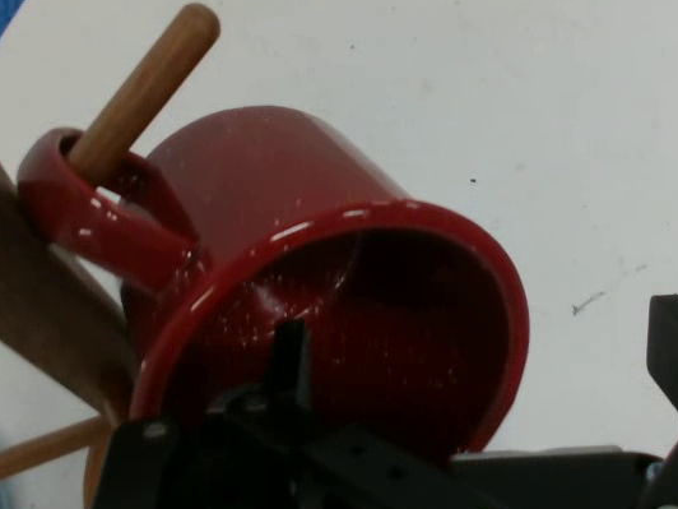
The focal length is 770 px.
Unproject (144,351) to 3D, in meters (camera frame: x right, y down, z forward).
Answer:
(-0.041, 0.021, 0.165)

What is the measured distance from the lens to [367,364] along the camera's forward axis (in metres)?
0.239

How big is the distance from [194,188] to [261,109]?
0.048 meters

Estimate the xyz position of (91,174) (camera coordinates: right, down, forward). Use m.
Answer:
(-0.053, -0.017, 0.167)

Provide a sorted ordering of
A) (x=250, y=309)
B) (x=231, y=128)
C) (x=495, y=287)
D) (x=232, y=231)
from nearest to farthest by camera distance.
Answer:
(x=232, y=231) → (x=495, y=287) → (x=231, y=128) → (x=250, y=309)

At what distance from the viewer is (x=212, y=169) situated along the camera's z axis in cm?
19.2

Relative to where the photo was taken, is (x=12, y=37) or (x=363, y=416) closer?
(x=363, y=416)

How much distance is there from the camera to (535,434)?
1.310 feet

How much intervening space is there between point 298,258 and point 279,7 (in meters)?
0.348

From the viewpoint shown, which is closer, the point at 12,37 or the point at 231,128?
the point at 231,128

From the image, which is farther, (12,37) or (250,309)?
(12,37)

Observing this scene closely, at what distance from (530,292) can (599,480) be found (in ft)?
1.083

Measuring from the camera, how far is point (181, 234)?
0.173 meters

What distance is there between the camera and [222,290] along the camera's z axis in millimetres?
155

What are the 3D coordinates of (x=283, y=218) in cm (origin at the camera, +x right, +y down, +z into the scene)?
(-1.1, -0.7, 15.9)

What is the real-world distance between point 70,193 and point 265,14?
1.388 feet

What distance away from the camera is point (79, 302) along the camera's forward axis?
18.9cm

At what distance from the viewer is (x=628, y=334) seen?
1.358 feet

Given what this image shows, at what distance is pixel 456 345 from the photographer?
0.718 ft

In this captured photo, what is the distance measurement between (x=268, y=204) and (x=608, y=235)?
0.321 metres

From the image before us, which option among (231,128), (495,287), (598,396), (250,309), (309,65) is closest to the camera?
(495,287)

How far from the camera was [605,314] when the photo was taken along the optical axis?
0.420 metres

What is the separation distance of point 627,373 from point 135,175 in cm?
30.2
